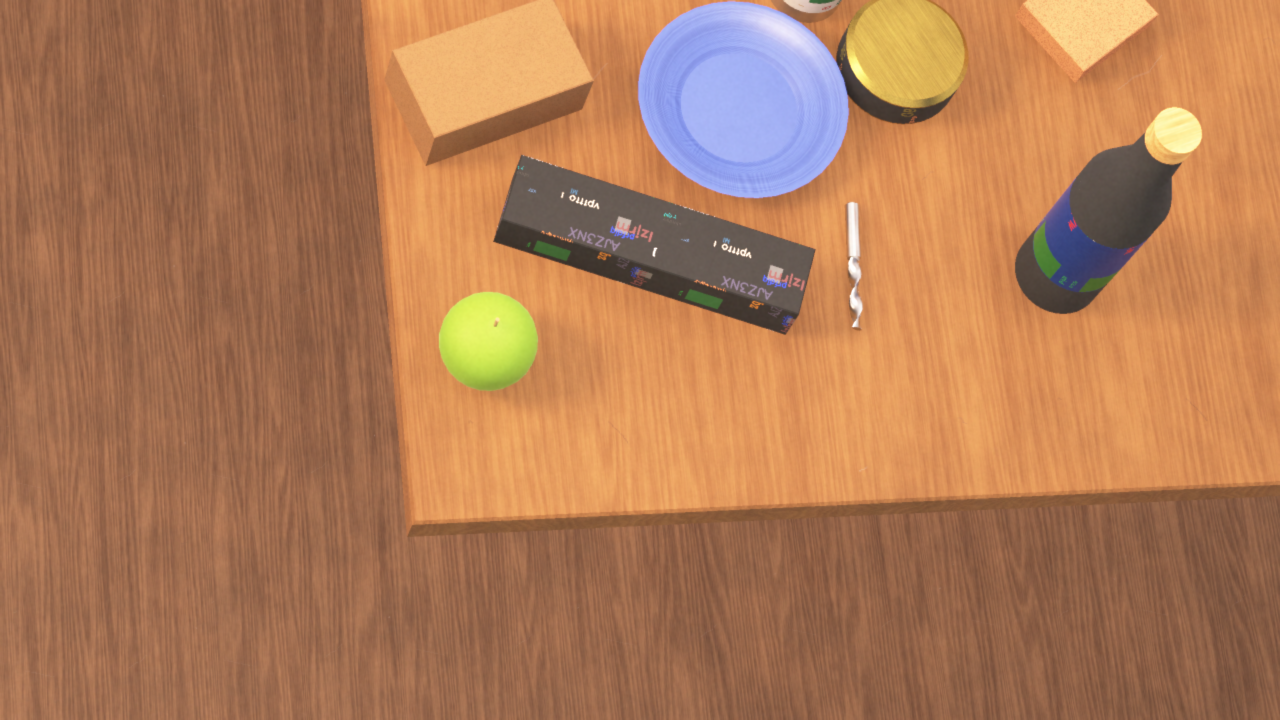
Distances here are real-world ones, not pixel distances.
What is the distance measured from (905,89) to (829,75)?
0.173ft

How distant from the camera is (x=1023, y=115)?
214.2cm

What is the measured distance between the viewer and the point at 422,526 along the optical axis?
1.97m

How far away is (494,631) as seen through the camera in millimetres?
2890

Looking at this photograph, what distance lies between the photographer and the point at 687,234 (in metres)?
2.02

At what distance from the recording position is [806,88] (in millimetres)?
2107

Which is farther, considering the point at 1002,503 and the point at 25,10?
the point at 25,10

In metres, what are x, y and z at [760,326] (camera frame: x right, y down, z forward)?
(0.079, -0.022, 2.048)

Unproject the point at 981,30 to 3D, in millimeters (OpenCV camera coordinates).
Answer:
(235, -226, 2159)

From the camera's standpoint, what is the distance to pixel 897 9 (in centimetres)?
211.1

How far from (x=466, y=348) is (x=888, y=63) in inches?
14.30

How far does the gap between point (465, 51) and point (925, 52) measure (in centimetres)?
31.4

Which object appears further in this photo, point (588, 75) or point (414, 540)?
point (414, 540)

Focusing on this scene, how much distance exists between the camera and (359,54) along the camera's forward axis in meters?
3.07

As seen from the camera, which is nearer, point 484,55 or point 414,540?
point 484,55

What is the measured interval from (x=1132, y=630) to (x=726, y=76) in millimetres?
1095

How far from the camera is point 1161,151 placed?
1.89m
